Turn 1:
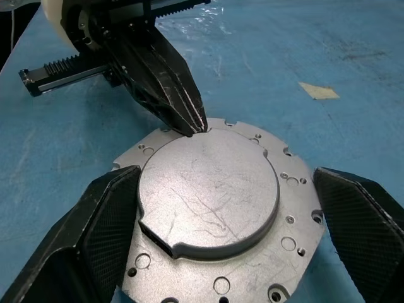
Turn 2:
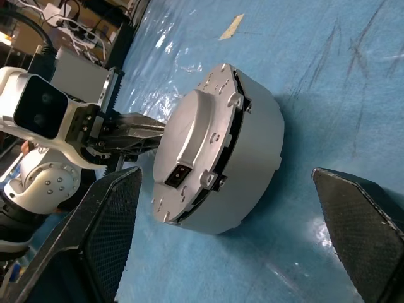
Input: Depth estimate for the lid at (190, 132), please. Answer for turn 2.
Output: 117 mm from the camera.
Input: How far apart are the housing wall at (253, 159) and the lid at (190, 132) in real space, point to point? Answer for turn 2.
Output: Best guess: 31 mm.
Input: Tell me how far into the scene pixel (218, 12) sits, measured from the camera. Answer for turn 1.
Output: I'd estimate 351 mm.
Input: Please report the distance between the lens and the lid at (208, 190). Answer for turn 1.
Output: About 91 mm.
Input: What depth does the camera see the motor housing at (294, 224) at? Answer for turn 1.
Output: Roughly 87 mm from the viewpoint.
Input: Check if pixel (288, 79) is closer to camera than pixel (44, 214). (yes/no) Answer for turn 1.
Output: no
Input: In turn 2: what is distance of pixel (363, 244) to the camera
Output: 71 mm.
